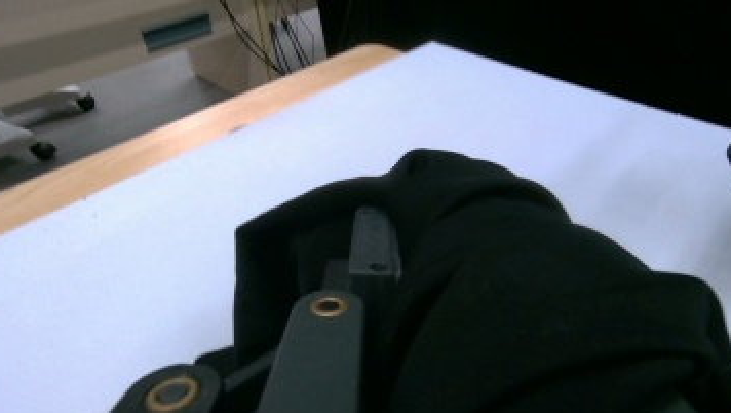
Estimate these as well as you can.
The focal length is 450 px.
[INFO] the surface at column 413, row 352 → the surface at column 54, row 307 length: 26 centimeters
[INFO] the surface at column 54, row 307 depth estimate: 25 centimeters
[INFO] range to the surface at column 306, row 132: 38 centimeters
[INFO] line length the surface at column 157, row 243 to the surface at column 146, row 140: 17 centimeters
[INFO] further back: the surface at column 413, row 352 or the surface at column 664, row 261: the surface at column 664, row 261
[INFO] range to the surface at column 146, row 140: 42 centimeters
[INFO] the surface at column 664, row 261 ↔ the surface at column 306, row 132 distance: 28 centimeters
